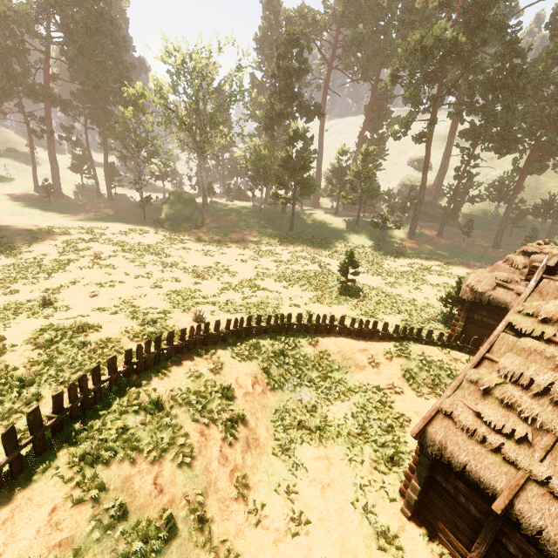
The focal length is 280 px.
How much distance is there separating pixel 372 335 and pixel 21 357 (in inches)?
626

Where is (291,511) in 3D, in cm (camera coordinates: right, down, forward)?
(39, 710, 852)

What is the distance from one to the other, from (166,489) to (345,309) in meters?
14.8

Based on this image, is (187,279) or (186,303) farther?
(187,279)

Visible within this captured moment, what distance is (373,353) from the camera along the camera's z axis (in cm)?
1556

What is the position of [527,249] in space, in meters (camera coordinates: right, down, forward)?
(13.67, -1.61, 15.38)

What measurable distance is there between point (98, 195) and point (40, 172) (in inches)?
582

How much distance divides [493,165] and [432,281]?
61.5 m

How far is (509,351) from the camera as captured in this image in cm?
773

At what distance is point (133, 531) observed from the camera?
21.6ft

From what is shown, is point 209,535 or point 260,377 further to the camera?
point 260,377

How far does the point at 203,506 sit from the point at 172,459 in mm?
1573

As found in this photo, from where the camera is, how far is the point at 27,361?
31.9 ft

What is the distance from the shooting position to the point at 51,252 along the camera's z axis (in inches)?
936

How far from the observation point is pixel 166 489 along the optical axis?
769 cm

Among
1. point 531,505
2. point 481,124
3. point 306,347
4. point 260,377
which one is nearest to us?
point 531,505

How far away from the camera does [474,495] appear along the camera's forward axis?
711cm

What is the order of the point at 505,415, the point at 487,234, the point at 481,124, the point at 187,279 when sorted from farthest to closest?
the point at 487,234 > the point at 481,124 > the point at 187,279 > the point at 505,415

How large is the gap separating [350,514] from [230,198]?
60.5 meters

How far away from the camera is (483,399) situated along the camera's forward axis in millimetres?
7449

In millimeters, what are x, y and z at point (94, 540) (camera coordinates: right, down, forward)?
(-3942, 5583, 5965)

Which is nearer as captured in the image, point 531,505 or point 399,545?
point 531,505

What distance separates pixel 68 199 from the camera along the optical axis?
47406 millimetres
